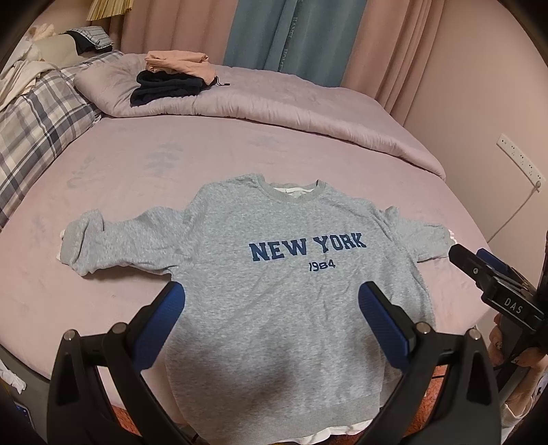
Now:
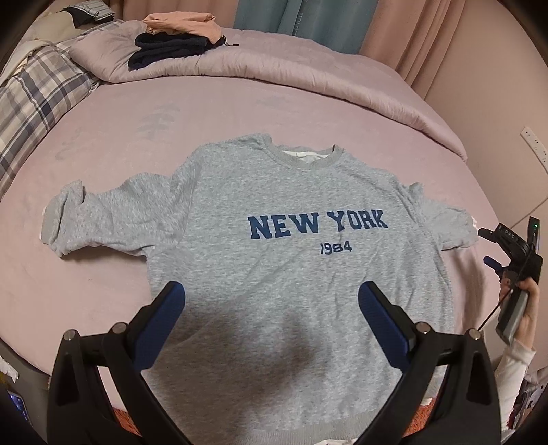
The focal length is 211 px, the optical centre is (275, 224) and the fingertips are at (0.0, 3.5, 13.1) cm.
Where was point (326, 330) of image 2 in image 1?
[318, 329]
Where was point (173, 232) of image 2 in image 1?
[190, 256]
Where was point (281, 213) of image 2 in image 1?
[275, 240]
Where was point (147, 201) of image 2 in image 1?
[164, 230]
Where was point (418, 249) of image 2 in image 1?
[394, 262]
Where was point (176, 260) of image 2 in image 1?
[194, 278]
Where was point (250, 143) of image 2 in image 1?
[247, 182]
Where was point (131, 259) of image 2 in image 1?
[153, 278]
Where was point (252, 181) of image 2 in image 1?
[250, 214]
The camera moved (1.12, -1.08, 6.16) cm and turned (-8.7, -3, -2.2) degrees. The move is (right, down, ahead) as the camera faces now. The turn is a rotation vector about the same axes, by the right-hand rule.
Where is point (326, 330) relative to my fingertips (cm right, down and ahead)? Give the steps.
In image 1: (318, 329)
Lens distortion: large, but it mostly cancels out here
Corrected for the turn = (318, 329) rotated by (8.7, 3, 2.2) degrees = (323, 294)
Shift in y = 294 − 330 = -36 px
Pixels from centre = 294 − 224 = 70 px
Depth = (focal length × move down − pixels from centre × move ahead) / shift = (211 × (-1.08) − 70 × 6.16) / (-36) = (-227.88 − 431.2) / (-36) = -659.08 / (-36) = 18.3 cm
Right of the camera ≈ 5.0 cm
Down from the camera ≈ 10.4 cm
Offset = (right, down, depth) − fingertips = (5.0, 10.4, 18.3) − (0.0, 3.5, 13.1) = (5.0, 6.9, 5.2) cm
Between the fingers? no
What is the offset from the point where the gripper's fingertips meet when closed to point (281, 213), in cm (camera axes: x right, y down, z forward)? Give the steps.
In image 1: (275, 240)
Lens distortion: small
Corrected for the turn = (275, 240) rotated by (8.7, 3, 2.2) degrees = (286, 208)
Shift in x = 286 − 281 = 5 px, too small to triangulate
Depth ≈ 27.2 cm
Right of the camera = (x − centre x) × depth / focal length = (281 − 275) × 27.2 / 211 = 0.8 cm
Down from the camera = (y − centre y) × depth / focal length = (213 − 224) × 27.2 / 211 = -1.4 cm
Offset = (right, down, depth) − fingertips = (0.8, -1.4, 27.2) − (0.0, 3.5, 13.1) = (0.8, -4.9, 14.1) cm
Between the fingers? no
